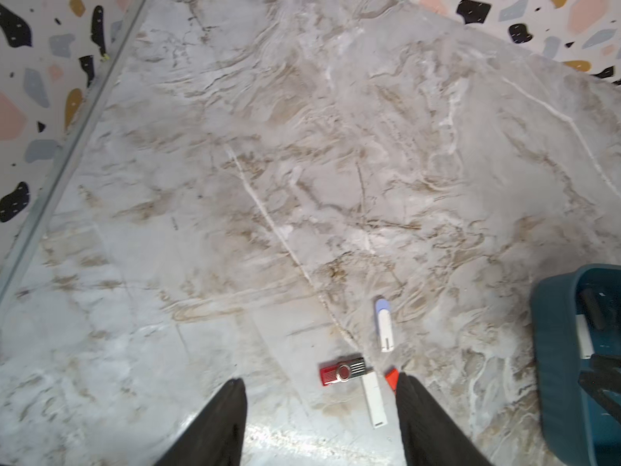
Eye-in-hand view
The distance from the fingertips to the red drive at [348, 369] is 0.225m.
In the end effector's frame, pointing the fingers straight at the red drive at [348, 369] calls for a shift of 0.030m right and 0.171m down.
